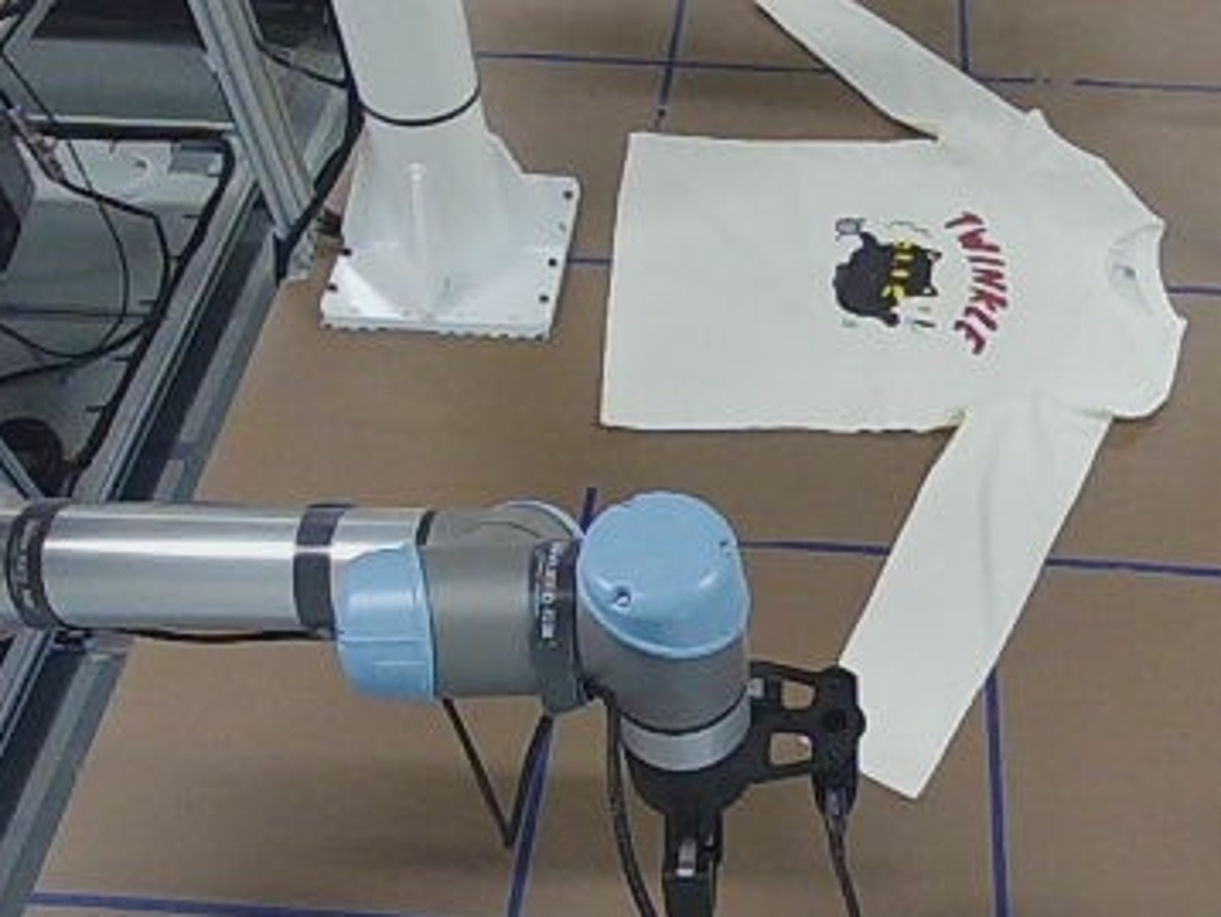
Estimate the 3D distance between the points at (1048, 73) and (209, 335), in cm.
175.4
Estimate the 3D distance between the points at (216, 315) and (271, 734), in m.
1.78
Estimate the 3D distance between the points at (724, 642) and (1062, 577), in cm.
70.7
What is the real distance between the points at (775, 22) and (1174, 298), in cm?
71.9
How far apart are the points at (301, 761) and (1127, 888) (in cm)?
71.7
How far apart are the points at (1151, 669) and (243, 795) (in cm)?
81.8
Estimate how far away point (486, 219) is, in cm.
139.8
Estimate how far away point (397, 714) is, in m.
1.14
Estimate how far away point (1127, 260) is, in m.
1.48
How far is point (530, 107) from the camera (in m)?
1.65
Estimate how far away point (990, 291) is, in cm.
145.8
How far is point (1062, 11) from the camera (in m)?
1.79
